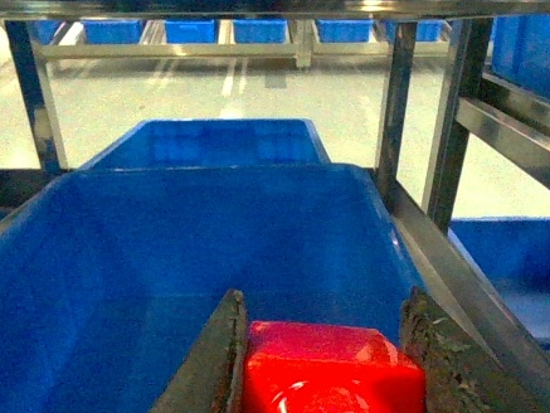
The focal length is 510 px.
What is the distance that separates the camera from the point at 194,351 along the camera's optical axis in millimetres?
78

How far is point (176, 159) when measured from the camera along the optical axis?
3.305 feet

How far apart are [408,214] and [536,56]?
319mm

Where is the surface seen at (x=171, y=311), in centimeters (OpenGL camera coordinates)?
(-12.1, -12.4, -59.7)

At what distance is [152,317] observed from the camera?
588 millimetres

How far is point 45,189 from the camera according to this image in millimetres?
515

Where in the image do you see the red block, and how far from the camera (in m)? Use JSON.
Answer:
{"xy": [332, 404], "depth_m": 0.075}

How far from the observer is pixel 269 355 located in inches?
3.28

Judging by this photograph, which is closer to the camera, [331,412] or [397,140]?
[331,412]

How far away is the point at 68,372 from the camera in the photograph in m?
0.51

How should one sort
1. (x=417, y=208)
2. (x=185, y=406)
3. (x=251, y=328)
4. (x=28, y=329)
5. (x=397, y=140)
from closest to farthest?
(x=185, y=406) < (x=251, y=328) < (x=28, y=329) < (x=417, y=208) < (x=397, y=140)

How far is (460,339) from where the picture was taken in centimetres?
7.9

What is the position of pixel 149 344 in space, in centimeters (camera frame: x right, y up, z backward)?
(-13.6, -14.9, -55.0)

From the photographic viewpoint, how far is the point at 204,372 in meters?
0.07

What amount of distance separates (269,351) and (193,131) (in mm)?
942

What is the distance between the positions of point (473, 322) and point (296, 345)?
0.58m

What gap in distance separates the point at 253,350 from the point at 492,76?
0.91 meters

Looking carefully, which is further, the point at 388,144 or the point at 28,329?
the point at 388,144
